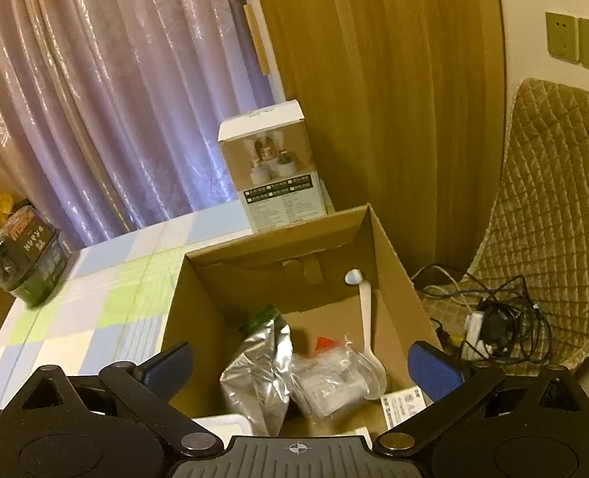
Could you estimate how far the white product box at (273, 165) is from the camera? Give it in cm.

Close to 51 cm.

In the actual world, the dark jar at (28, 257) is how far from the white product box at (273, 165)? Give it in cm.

That's roughly 55 cm.

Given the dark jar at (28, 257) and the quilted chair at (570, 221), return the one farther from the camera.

The dark jar, by depth.

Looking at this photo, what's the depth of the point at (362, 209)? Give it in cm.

It's 35 cm away.

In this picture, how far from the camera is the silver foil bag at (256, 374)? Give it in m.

It's roughly 0.32 m from the lens.

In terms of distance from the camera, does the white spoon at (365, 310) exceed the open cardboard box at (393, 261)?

yep

